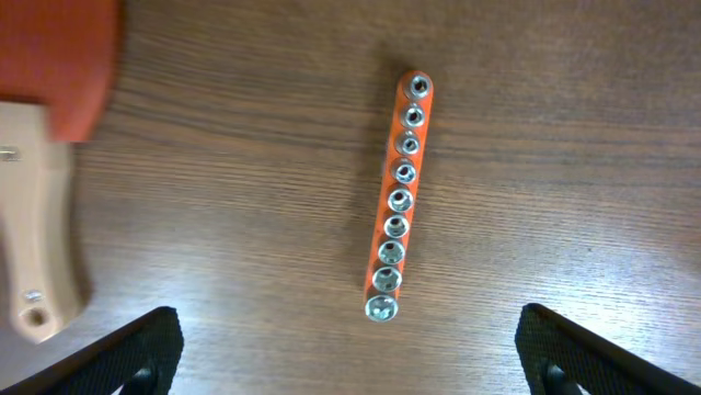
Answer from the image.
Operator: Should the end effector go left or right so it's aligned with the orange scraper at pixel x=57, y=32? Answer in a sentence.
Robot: With the gripper as reference, the orange scraper at pixel x=57, y=32 sits to the left.
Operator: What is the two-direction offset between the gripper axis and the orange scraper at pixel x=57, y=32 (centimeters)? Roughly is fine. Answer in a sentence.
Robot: The in-plane displacement from the gripper axis to the orange scraper at pixel x=57, y=32 amounts to 13 centimeters to the left and 7 centimeters up.
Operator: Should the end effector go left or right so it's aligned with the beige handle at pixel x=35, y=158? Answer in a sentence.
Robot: With the gripper as reference, the beige handle at pixel x=35, y=158 sits to the left.
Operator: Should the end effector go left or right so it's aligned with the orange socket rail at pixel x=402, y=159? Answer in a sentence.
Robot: With the gripper as reference, the orange socket rail at pixel x=402, y=159 sits to the right.
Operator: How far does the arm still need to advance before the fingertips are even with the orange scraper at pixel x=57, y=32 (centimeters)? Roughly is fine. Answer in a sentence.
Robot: Along the gripper's pointing direction, the orange scraper at pixel x=57, y=32 lies ahead of the fingertips by 11 centimeters.
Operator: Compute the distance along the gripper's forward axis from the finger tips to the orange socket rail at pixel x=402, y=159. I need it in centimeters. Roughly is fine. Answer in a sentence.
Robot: The axial distance from the jaws to the orange socket rail at pixel x=402, y=159 is 8 centimeters.
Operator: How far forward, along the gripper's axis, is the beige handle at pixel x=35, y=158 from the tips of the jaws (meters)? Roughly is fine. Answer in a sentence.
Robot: Along the tool axis, the beige handle at pixel x=35, y=158 sits beyond the tool tip by 0.09 meters.
